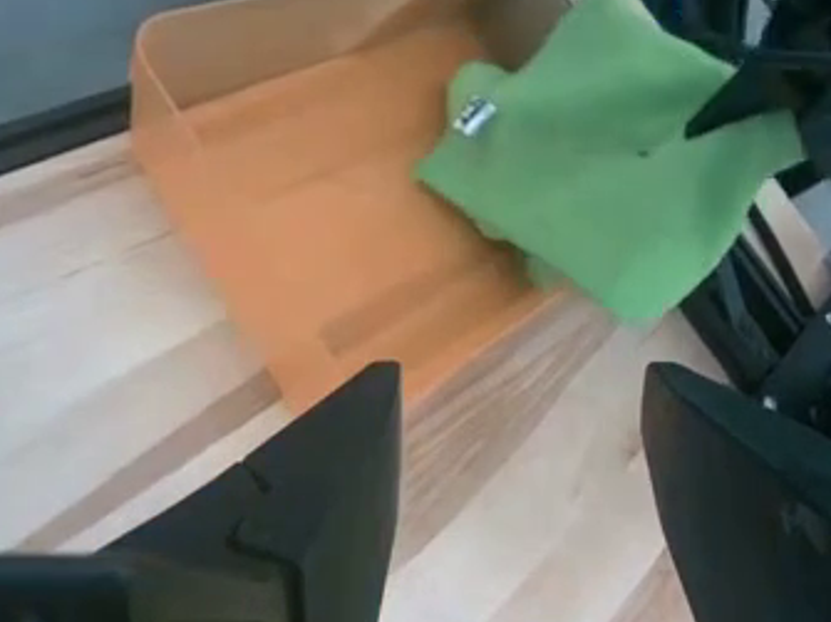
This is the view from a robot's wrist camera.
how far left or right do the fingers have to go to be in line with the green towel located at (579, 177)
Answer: About 5.5 centimetres to the right.
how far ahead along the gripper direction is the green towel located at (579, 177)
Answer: Roughly 29.0 centimetres ahead of the tips.
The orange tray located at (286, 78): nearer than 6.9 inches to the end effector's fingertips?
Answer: Nope.
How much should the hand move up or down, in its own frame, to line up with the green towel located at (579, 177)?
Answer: Move 5.0 centimetres down.
